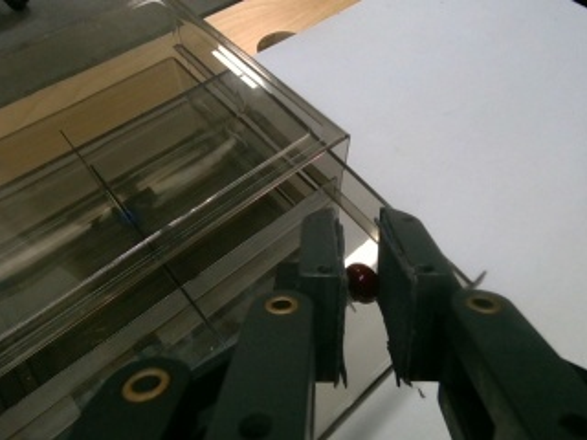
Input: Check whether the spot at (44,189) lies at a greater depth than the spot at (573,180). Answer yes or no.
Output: no
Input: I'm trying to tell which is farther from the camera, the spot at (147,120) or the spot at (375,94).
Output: spot at (375,94)
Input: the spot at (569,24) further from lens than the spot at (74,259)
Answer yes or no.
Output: yes
